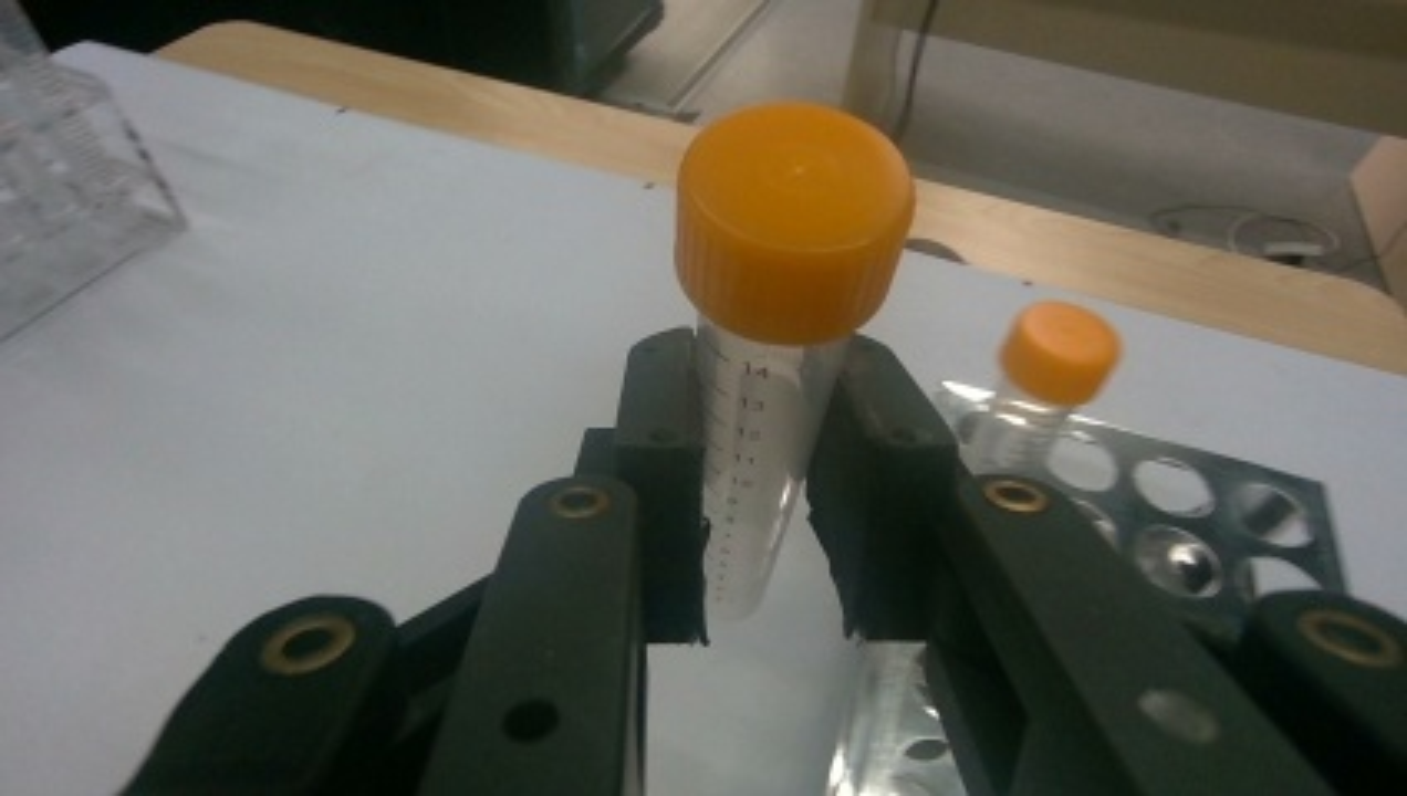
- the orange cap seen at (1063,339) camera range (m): 0.14
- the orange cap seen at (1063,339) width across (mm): 19
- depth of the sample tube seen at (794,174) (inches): 2
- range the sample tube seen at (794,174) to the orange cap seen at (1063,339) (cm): 11
